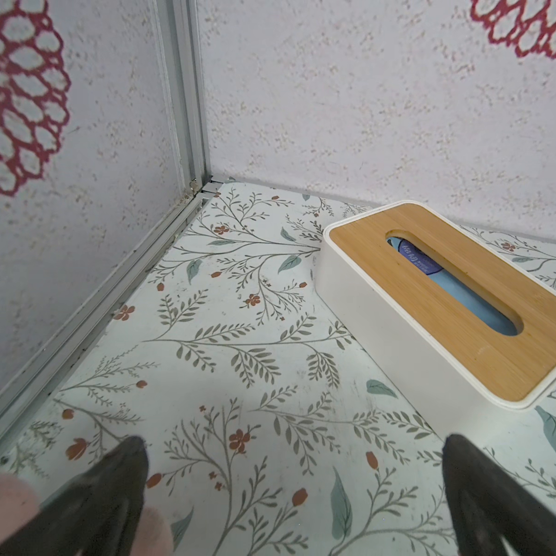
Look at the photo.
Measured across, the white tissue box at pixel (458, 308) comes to 12.3 cm.
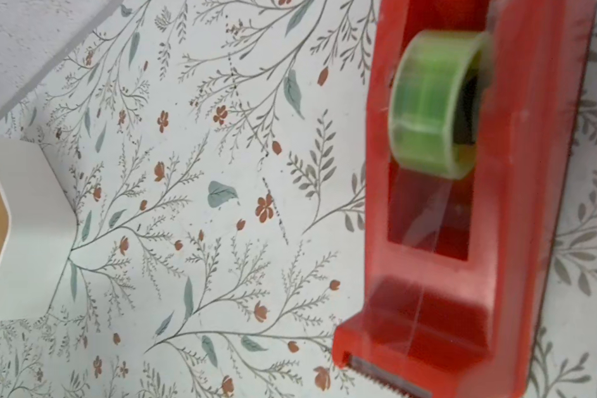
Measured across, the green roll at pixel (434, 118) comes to 2.6 cm.
